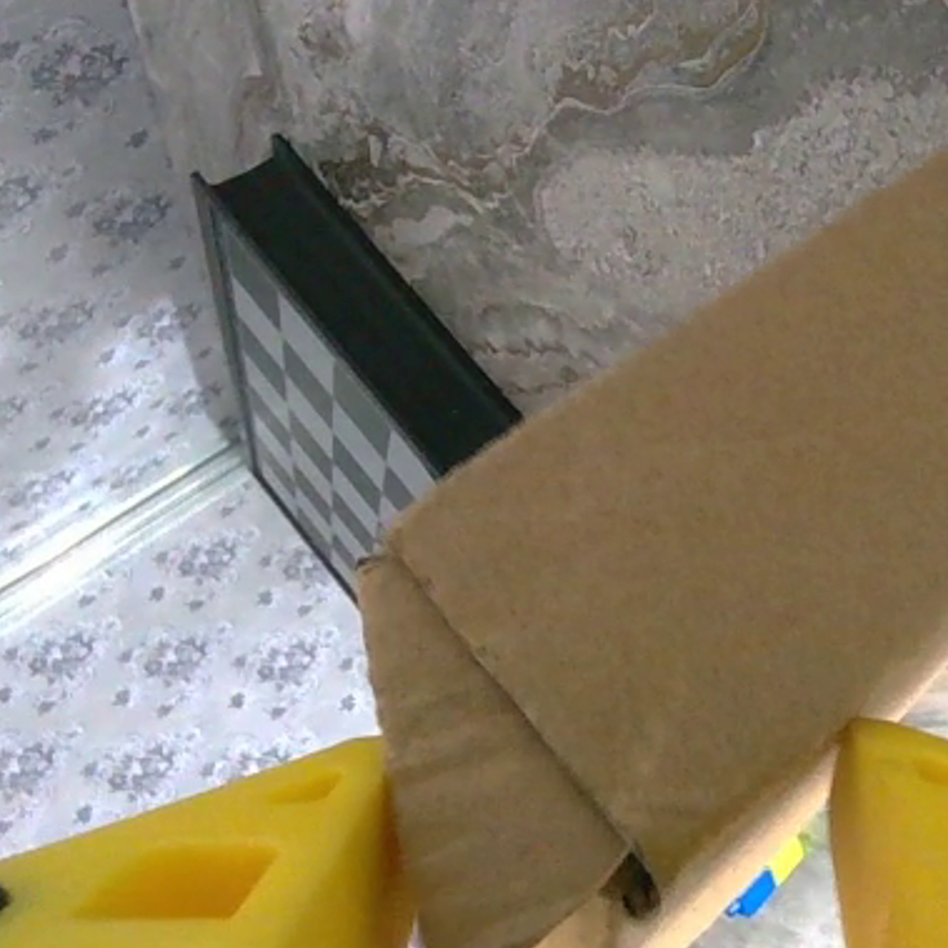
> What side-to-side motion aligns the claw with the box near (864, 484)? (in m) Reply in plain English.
That's 0.024 m right.
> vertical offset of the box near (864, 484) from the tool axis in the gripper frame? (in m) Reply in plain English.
Move 0.024 m up.
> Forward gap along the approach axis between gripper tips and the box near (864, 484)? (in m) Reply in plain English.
About 0.015 m.
